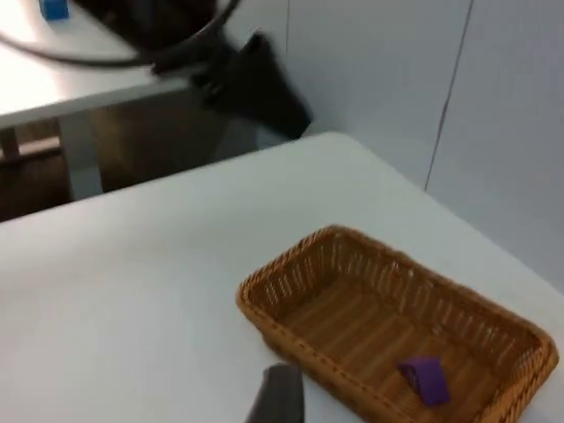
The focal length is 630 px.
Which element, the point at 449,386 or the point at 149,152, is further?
the point at 149,152

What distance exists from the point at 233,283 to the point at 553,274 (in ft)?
1.36

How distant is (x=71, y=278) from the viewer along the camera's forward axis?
2.530 ft

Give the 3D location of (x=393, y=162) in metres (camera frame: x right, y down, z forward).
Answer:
(0.183, -0.081, 1.039)

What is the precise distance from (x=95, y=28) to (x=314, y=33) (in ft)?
1.88

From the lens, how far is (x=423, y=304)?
72.4 centimetres

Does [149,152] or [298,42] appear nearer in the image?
[298,42]

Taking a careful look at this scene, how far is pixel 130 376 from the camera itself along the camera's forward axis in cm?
65.4

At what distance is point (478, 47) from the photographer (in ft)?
2.75

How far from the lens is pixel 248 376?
0.67 meters

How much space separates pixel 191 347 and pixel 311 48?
0.67 meters

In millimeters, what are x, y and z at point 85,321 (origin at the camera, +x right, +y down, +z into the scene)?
(-225, 127, 714)

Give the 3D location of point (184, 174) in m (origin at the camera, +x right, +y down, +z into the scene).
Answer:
(-0.153, -0.058, 0.986)

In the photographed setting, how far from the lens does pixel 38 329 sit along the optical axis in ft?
2.29

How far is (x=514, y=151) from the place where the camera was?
827 mm

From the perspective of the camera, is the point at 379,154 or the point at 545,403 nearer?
the point at 545,403

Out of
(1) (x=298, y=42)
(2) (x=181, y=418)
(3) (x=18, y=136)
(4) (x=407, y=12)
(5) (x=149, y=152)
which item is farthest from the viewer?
(3) (x=18, y=136)

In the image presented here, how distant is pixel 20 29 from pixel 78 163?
357mm

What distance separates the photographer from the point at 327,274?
2.583 ft

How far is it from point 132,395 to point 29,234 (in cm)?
31.6

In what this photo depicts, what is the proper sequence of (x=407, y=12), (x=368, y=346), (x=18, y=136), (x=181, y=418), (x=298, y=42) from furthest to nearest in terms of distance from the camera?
(x=18, y=136) > (x=298, y=42) > (x=407, y=12) > (x=368, y=346) > (x=181, y=418)

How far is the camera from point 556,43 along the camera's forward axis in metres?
0.74

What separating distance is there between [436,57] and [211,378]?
1.793 ft
